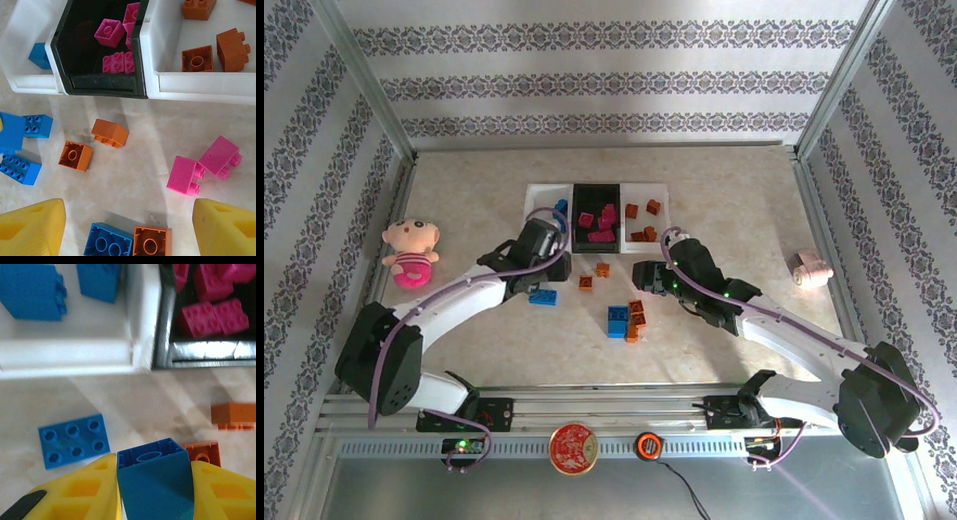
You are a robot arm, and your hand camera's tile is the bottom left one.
At what distance from the camera does the flat blue lego @ (x=73, y=440) appear? Answer in a sentence. It's roughly 6.2 inches from the lens.
0.7 inches wide hole, the flat blue lego @ (x=73, y=440) pass or not
(Y/N) N
Longest visible extent of the flat blue lego @ (x=73, y=440)? Answer in a sentence. My estimate is 1.9 inches.
